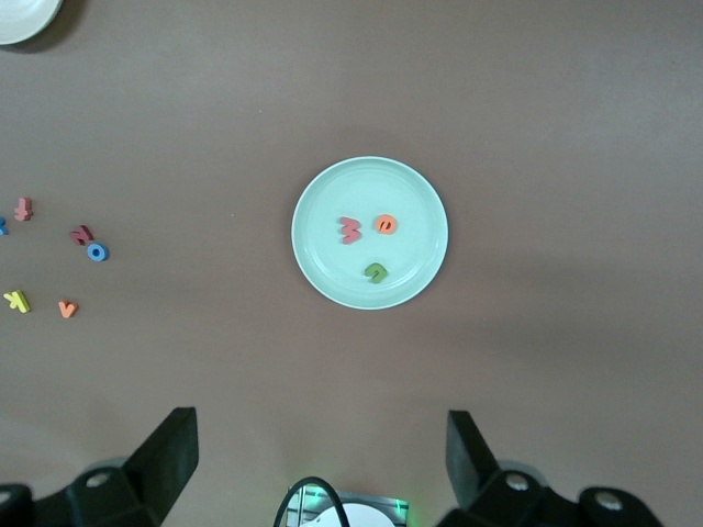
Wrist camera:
Give me the range from the camera to the spot at (386, 321). Use mm. around 596 mm
Which is the more distant of the spot at (336, 486) and the spot at (607, 322)? the spot at (336, 486)
quick q: the spot at (475, 282) under 1000 mm from the cam? Reply YES or NO. YES
Q: distance between the spot at (607, 322) and the spot at (20, 368) (mm)? around 877 mm
